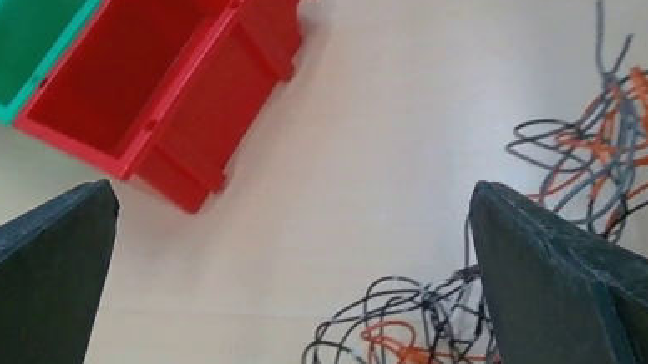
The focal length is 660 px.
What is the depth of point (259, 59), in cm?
43.0
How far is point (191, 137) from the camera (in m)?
0.399
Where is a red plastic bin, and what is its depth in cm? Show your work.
Location: (114, 109)
Endpoints: (95, 15), (256, 114)
Span in pixels = sqrt((256 - 95)**2 + (114 - 15)**2) = 189 px
Real span ~ 13.2 cm
Depth = focal length * real span / span in pixels = 660 * 13.2 / 189 = 46.1 cm
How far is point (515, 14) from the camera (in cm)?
40.8
